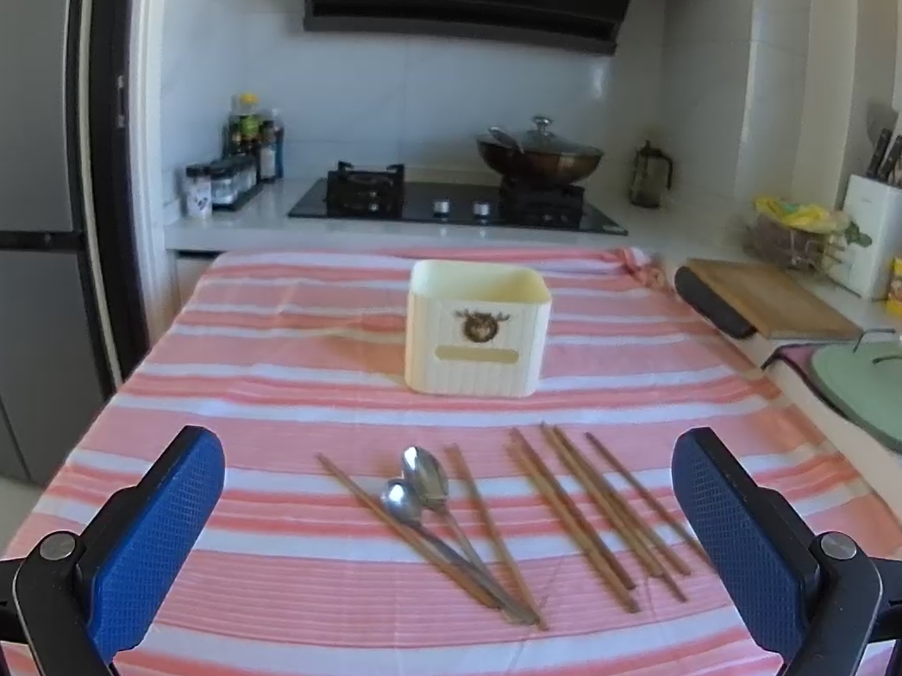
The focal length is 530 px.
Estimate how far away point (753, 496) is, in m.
0.079
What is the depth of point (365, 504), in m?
0.438
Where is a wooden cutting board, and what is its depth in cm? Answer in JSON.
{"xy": [774, 302], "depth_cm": 76.1}
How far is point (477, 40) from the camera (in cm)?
142.8
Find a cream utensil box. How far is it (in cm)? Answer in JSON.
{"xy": [477, 321], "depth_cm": 57.9}
